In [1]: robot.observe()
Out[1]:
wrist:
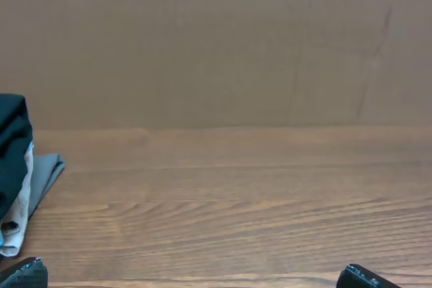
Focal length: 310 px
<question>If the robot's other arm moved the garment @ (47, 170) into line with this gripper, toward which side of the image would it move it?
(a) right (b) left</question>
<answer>a</answer>
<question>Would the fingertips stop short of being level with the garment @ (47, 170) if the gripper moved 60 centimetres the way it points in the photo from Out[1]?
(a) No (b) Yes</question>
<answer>a</answer>
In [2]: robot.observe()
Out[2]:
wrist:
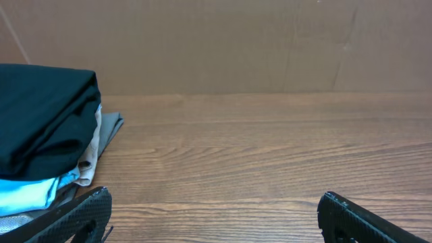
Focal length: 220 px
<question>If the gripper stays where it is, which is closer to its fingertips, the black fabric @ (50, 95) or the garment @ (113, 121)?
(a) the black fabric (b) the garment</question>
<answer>a</answer>
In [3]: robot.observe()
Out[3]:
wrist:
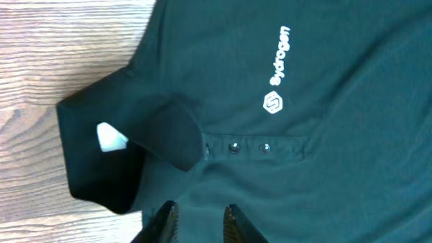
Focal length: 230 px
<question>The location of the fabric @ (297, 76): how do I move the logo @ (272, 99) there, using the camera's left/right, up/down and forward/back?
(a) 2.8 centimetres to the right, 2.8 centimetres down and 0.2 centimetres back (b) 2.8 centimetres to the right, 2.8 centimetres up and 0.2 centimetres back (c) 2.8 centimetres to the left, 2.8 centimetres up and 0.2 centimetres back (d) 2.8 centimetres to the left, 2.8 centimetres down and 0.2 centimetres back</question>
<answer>b</answer>
